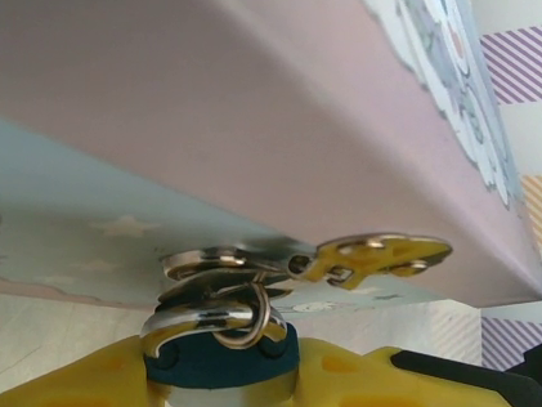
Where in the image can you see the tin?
[139, 123]

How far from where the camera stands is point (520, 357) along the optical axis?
0.651 m

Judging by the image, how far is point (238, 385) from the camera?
0.079 m

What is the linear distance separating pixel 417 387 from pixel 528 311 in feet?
2.112

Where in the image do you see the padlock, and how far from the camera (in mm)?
(216, 352), 81 mm

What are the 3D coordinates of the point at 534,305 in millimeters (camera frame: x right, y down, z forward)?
(312, 121, 638)

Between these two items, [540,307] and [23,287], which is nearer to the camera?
[23,287]

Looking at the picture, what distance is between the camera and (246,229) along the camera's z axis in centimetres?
7.1

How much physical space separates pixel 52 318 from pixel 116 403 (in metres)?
0.069

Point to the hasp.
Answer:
(364,251)

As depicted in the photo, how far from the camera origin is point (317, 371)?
7.9 centimetres

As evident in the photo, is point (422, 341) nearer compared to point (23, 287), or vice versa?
point (23, 287)

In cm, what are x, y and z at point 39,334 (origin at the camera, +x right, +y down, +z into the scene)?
(-5.8, 3.3, 12.4)

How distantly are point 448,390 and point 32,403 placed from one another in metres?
0.058

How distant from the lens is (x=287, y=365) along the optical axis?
3.24 inches

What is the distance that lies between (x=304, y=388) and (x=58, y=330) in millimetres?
79

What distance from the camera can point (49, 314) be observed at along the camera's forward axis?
12.6 cm

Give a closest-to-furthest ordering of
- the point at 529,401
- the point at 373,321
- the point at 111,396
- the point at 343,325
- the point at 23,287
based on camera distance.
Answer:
the point at 111,396 < the point at 23,287 < the point at 529,401 < the point at 343,325 < the point at 373,321

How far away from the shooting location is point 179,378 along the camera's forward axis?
0.260 ft

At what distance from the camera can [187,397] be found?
8.2 cm
